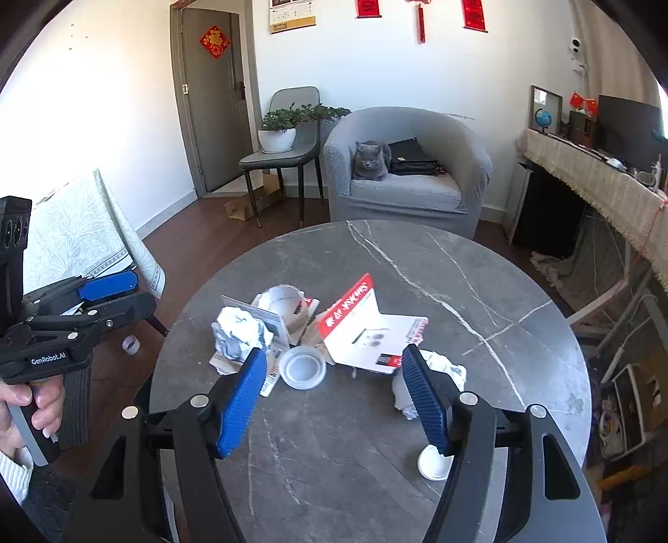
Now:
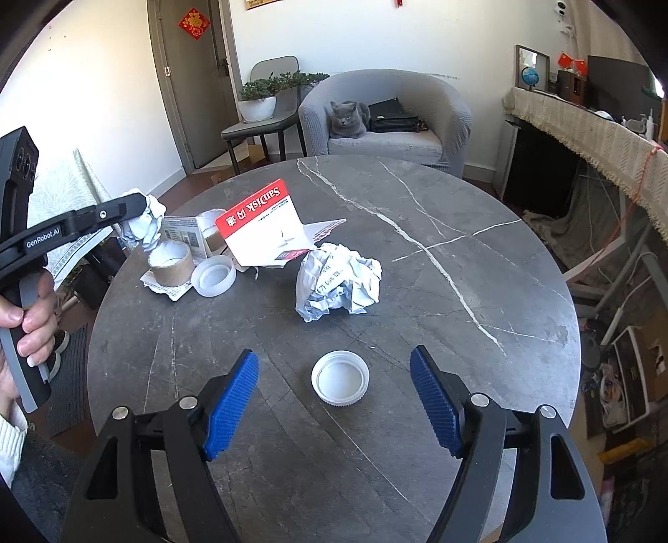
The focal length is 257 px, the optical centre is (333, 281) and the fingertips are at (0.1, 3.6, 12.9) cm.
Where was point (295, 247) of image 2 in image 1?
[393, 351]
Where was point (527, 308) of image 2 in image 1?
[557, 387]
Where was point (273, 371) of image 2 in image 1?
[381, 460]
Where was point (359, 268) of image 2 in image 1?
[453, 376]
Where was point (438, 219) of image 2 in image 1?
[491, 308]
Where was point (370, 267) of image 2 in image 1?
[459, 374]
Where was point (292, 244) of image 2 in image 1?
[386, 345]
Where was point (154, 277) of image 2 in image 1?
[228, 363]
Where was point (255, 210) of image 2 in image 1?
[349, 308]
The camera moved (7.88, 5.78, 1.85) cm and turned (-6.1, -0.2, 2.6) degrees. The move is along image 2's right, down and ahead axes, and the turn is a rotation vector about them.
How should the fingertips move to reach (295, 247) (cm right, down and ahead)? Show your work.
Match in image 1: (393, 351)
Lens distortion: small
Without the rotation = (393, 351) rotated by (6.1, 0.2, -2.6) degrees = (395, 320)
Shift in x = 395 − 295 = 100 px
Pixels from centre = 395 − 333 = 62 px
Depth = (focal length × move right − pixels from centre × move ahead) ÷ shift = (257 × 7.88 − 62 × 1.85) ÷ 100 = (2025.16 − 114.7) ÷ 100 = 1910.46 ÷ 100 = 19.1 cm
Right of the camera = (x − centre x) × depth ÷ focal length = (295 − 333) × 19.1 ÷ 257 = -2.8 cm
Down from the camera = (y − centre y) × depth ÷ focal length = (247 − 281) × 19.1 ÷ 257 = -2.5 cm
Offset = (right, down, depth) − fingertips = (-2.8, -2.5, 19.1) − (0.1, 3.6, 12.9) = (-2.9, -6.1, 6.2) cm
Between the fingers? no
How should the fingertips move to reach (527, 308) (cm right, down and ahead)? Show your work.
Match in image 1: (557, 387)
Lens distortion: too large to triangulate
Depth ≈ 15.6 cm
Right of the camera ≈ 15.1 cm
Down from the camera ≈ 2.1 cm
Offset = (right, down, depth) − fingertips = (15.1, 2.1, 15.6) − (0.1, 3.6, 12.9) = (15.0, -1.5, 2.7) cm
Between the fingers? no
